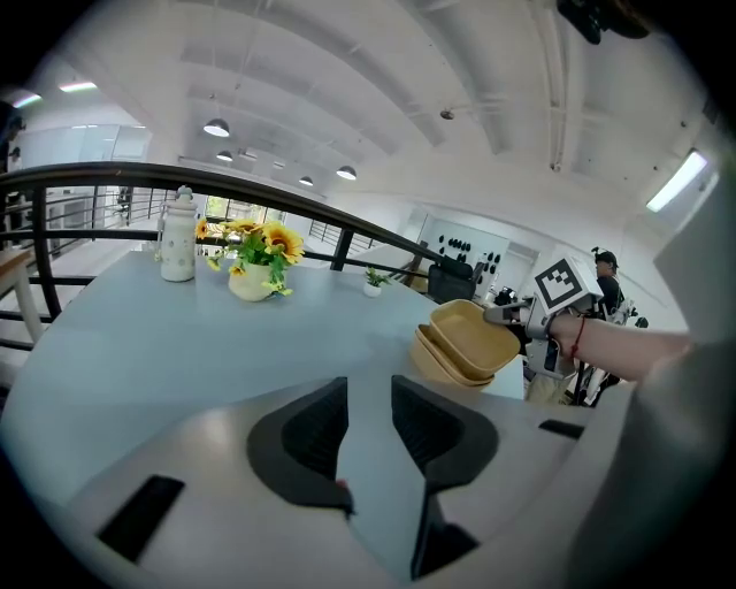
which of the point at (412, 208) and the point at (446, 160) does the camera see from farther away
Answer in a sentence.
When the point at (412, 208) and the point at (446, 160) are compared by camera distance, the farther is the point at (412, 208).
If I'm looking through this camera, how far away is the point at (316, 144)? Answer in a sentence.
The point at (316, 144) is at a depth of 4.0 meters.
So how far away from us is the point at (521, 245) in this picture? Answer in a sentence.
The point at (521, 245) is at a depth of 3.9 meters.
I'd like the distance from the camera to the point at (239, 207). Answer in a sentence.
The photo places the point at (239, 207) at a depth of 4.0 meters.
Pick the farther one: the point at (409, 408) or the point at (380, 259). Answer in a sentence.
As for the point at (409, 408) and the point at (380, 259), the farther away is the point at (380, 259).
